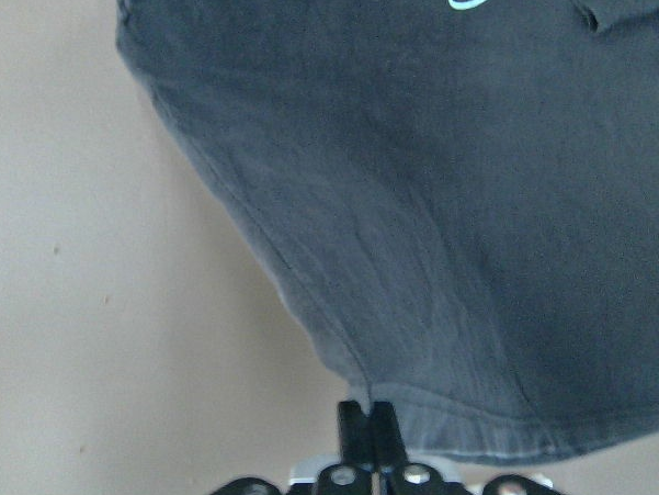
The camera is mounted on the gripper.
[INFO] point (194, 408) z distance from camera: 40.3 centimeters
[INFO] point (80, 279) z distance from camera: 38.8 centimeters
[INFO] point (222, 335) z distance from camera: 40.0 centimeters
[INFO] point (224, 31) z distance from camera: 39.2 centimeters
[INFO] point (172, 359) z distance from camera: 40.1 centimeters
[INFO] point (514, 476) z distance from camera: 13.4 centimeters
